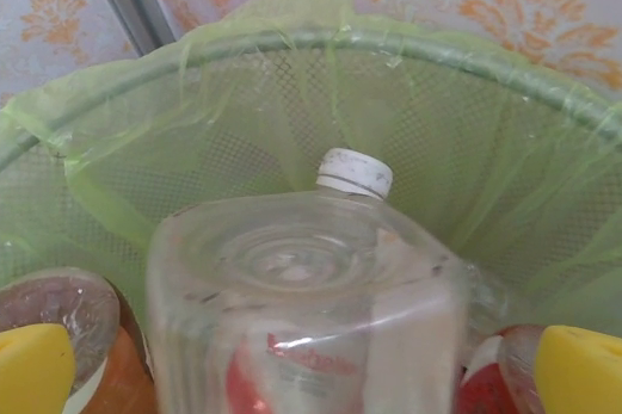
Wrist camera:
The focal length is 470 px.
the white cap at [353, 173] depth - 19.2 cm
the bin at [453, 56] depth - 15.5 cm
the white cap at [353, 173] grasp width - 1.7 cm
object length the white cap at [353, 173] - 3.2 cm
